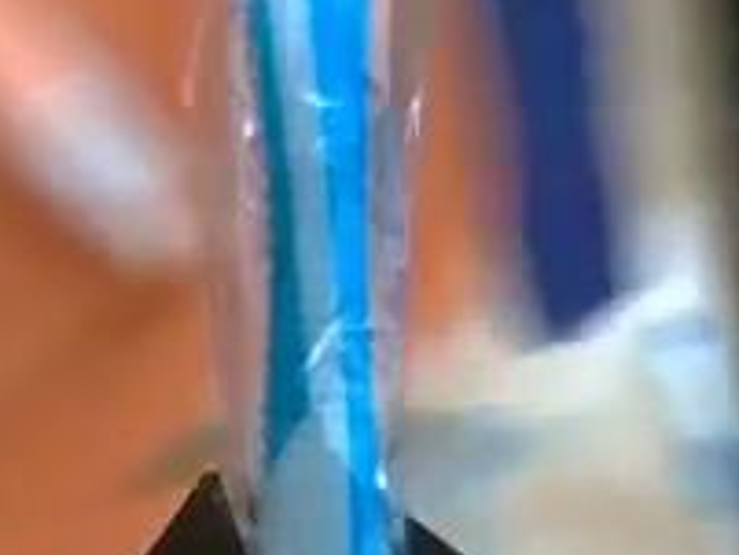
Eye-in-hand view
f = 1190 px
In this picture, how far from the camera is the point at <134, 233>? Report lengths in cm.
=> 26.7 cm
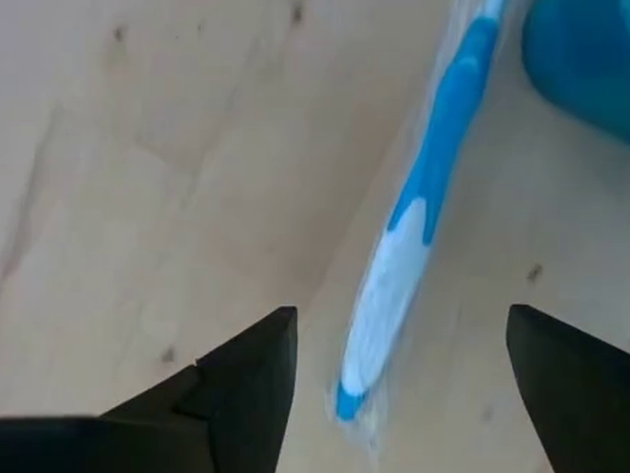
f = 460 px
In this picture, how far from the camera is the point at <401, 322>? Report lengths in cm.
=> 13.6 cm
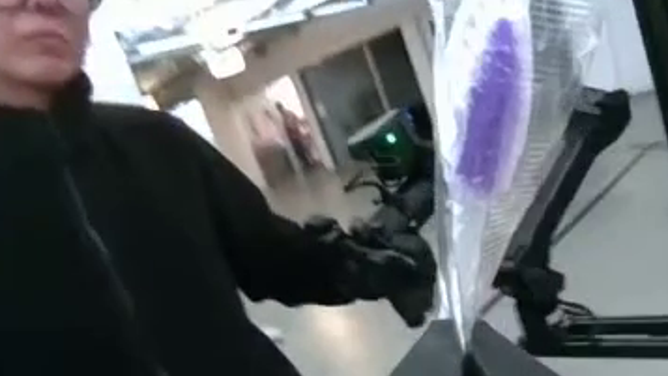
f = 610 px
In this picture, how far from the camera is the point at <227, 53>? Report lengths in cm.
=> 464.4 cm
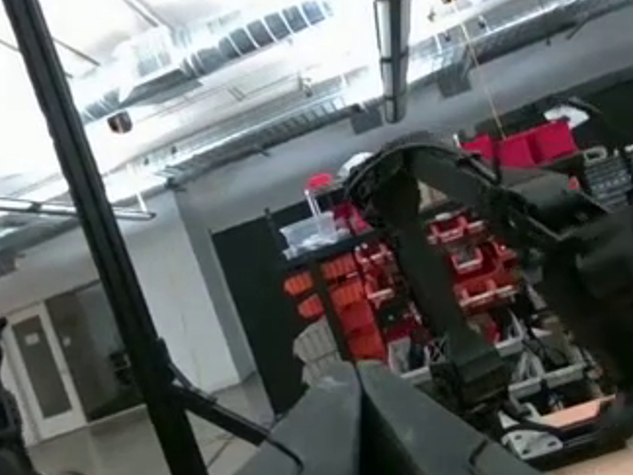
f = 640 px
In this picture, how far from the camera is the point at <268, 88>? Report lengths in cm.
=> 482.3 cm
